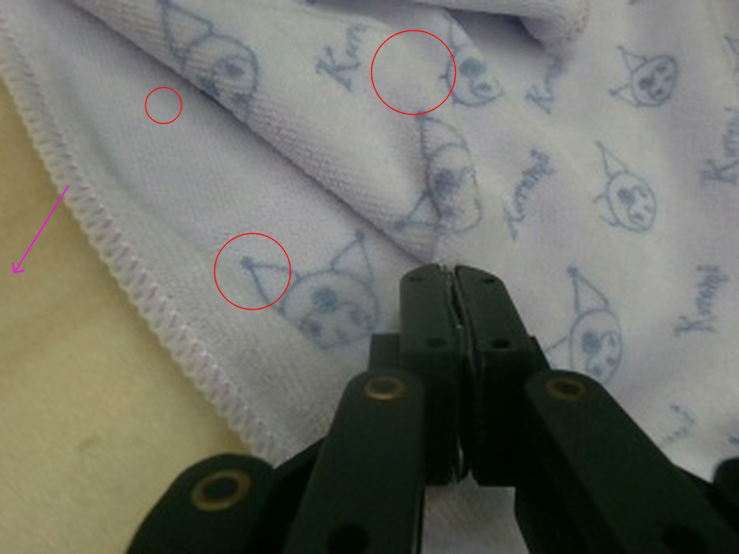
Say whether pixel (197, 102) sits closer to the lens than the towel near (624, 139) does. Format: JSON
{"result": true}
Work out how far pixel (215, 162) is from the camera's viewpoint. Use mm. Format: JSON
{"result_mm": 110}
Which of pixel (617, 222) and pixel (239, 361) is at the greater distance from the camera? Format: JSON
{"result": "pixel (617, 222)"}
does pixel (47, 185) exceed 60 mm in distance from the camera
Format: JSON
{"result": true}
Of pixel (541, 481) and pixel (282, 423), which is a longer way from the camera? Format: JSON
{"result": "pixel (282, 423)"}
